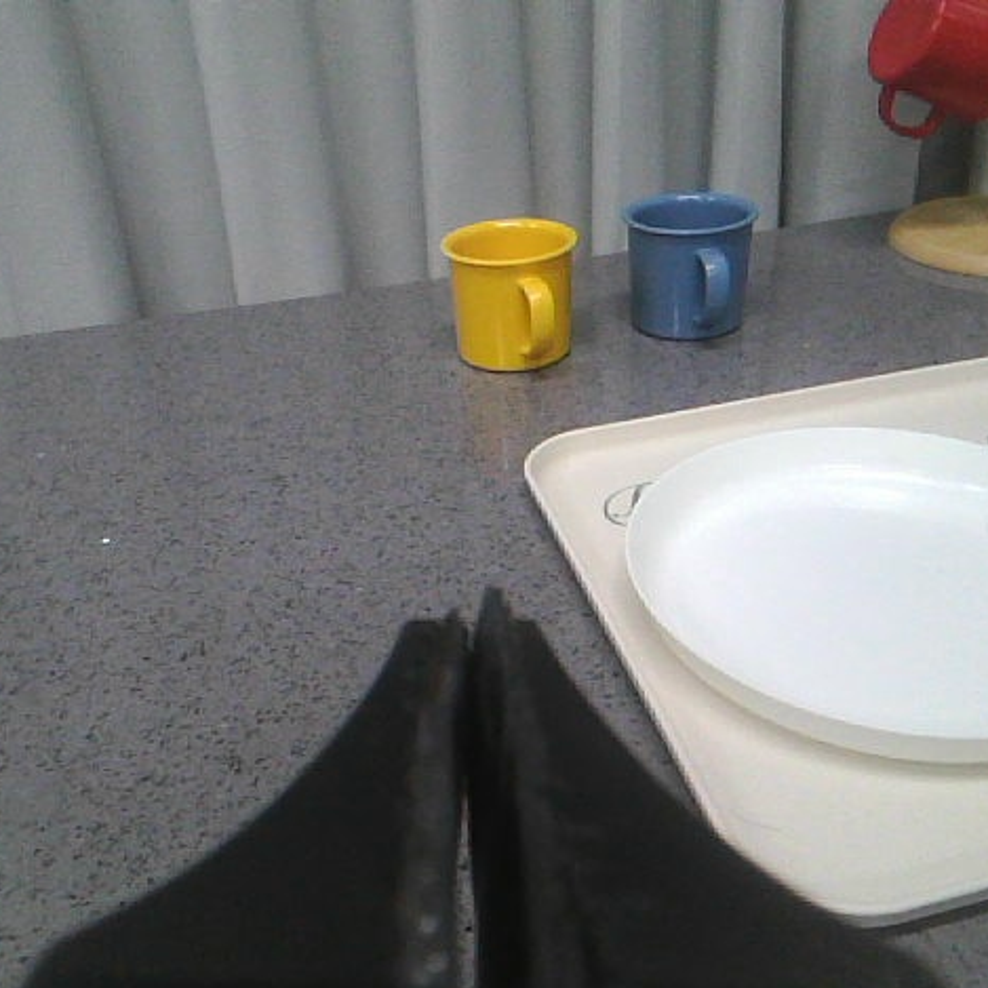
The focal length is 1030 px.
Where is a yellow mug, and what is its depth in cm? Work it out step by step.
Location: (538, 331)
Opposite edges: (453, 293), (569, 293)
Size in pixels = 569 - 453 = 116 px
True size ≈ 6.6 cm
Depth = focal length × true size / size in pixels = 1030 × 6.6 / 116 = 58.6 cm
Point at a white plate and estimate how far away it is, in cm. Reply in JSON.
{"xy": [906, 595], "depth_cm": 38.7}
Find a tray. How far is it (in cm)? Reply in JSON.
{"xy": [883, 841], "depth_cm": 29.5}
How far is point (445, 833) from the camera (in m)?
0.078
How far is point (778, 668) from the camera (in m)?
0.357
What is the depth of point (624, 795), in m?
0.081
